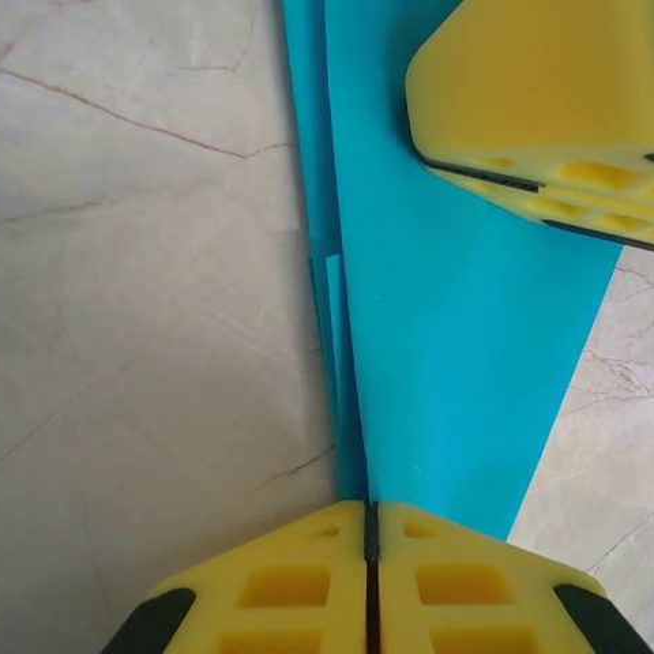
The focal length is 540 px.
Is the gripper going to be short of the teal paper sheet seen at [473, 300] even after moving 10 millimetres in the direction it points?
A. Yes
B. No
A. Yes
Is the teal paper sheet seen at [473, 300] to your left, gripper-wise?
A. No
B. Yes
A. No
